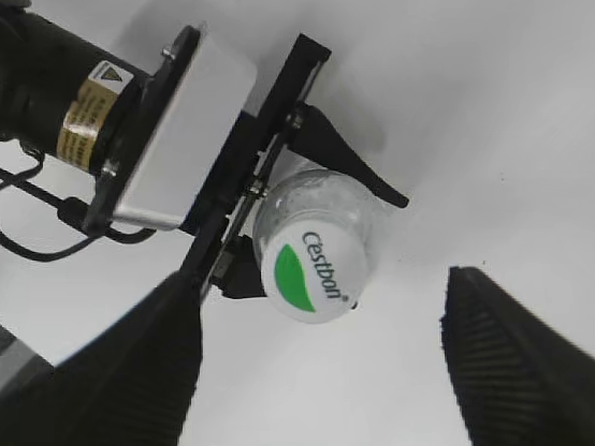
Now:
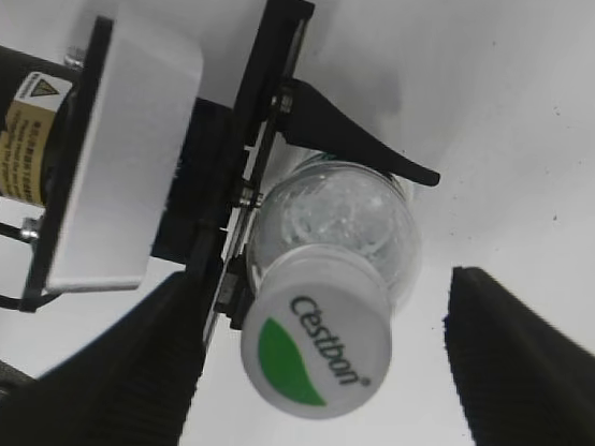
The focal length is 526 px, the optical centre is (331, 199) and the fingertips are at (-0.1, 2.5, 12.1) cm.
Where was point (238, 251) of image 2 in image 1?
[237, 236]
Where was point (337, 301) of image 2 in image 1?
[334, 239]
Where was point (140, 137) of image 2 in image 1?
[205, 116]
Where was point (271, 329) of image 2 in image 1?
[286, 252]
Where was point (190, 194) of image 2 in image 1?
[216, 175]
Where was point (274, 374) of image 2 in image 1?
[283, 286]
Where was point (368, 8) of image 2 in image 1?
[371, 63]
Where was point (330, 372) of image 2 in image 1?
[322, 288]
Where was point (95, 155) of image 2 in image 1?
[171, 124]
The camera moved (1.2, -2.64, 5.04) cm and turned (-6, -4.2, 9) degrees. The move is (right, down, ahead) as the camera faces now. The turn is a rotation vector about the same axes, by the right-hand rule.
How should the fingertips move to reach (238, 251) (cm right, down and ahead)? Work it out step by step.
In image 1: (237, 236)
Lens distortion: small
Without the rotation = (237, 236) rotated by (6, 4.2, -9) degrees = (279, 192)
Disparity in y = 192 - 251 = -59 px
Pixels from centre = 192 - 199 = -7 px
Depth = (focal length · move down - pixels from centre · move ahead) / disparity = (526 · (-2.64) - (-7) · 5.04) / (-59) = (-1388.64 - (-35.28)) / (-59) = -1353.36 / (-59) = 22.9 cm
Right of the camera = (x - centre x) · depth / focal length = (238 - 331) · 22.9 / 526 = -4.0 cm
Down from the camera = (y - centre y) · depth / focal length = (251 - 199) · 22.9 / 526 = 2.3 cm
Offset = (right, down, depth) - fingertips = (-4.0, 2.3, 22.9) - (-0.1, 2.5, 12.1) = (-3.9, -0.2, 10.8) cm
If I closed now, would that point be between the fingertips? no
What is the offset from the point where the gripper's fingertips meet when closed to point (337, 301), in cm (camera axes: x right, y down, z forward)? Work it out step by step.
In image 1: (334, 239)
Lens distortion: small
Without the rotation = (334, 239) rotated by (6, 4.2, -9) degrees = (374, 180)
Disparity in y = 180 - 301 = -121 px
Pixels from centre = 180 - 199 = -19 px
Depth = (focal length · move down - pixels from centre · move ahead) / disparity = (526 · (-2.64) - (-19) · 5.04) / (-121) = (-1388.64 - (-95.76)) / (-121) = -1292.88 / (-121) = 10.7 cm
Right of the camera = (x - centre x) · depth / focal length = (337 - 331) · 10.7 / 526 = 0.1 cm
Down from the camera = (y - centre y) · depth / focal length = (301 - 199) · 10.7 / 526 = 2.1 cm
Offset = (right, down, depth) - fingertips = (0.1, 2.1, 10.7) - (-0.1, 2.5, 12.1) = (0.2, -0.4, -1.4) cm
If I closed now, would that point be between the fingertips? yes
